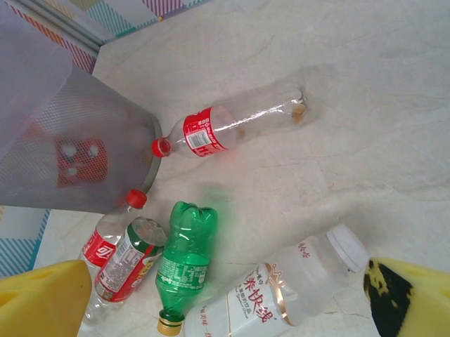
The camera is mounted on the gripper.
> In comparison with the white-capped bottle at [281, 291], is the green bottle at [184, 260] positioned left or right in the photo?
[A] right
[B] left
B
> If the fingers spread to 3 centimeters, is the green bottle at [184, 260] too wide for them?
[A] No
[B] Yes
B
